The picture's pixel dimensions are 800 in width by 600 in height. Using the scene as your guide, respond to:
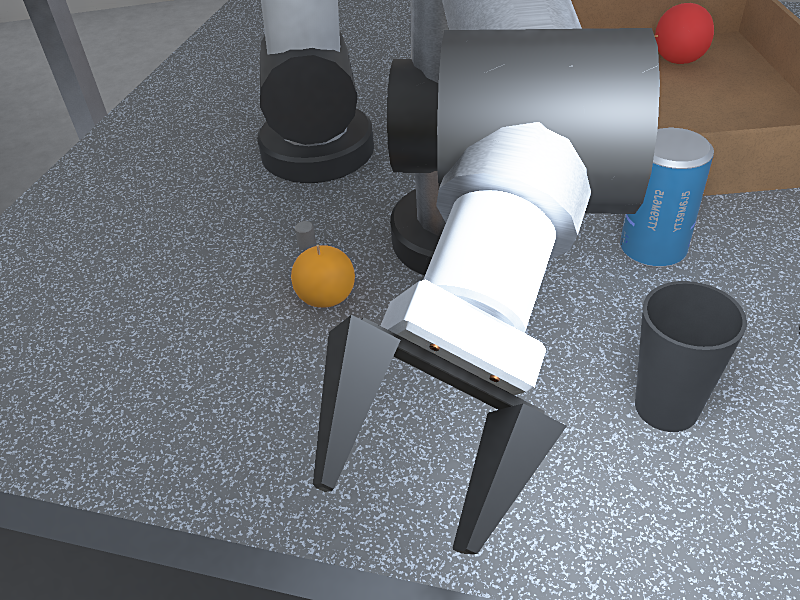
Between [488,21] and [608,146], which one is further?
[488,21]

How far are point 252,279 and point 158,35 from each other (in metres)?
3.21

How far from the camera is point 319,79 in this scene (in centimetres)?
79.8

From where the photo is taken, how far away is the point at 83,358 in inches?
27.00

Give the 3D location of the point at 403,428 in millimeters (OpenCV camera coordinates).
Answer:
(3, 105, 605)

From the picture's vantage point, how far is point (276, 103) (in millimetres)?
810

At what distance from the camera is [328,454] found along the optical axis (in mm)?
323

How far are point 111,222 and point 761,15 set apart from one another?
90.8 cm

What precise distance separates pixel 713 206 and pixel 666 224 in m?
0.14

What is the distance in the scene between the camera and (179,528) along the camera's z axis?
1.805 ft

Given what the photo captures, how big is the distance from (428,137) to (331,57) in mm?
216

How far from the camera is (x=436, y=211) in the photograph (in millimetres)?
712

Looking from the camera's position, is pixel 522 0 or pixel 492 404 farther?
pixel 522 0

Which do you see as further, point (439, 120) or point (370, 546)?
point (370, 546)

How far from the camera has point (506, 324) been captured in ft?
1.19

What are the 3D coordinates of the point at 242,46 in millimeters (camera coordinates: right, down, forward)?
(-250, -402, 1172)

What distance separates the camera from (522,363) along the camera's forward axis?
1.174 ft
